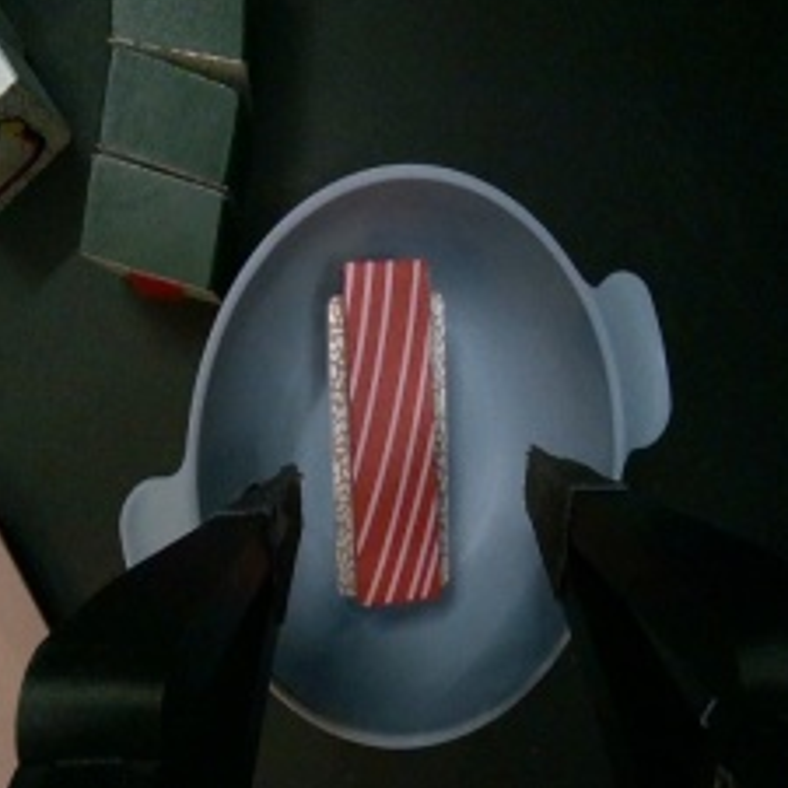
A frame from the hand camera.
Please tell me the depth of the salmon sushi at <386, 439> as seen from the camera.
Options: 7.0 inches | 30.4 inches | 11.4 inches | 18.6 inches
7.0 inches
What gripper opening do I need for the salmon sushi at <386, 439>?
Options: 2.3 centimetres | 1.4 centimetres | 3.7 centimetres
3.7 centimetres
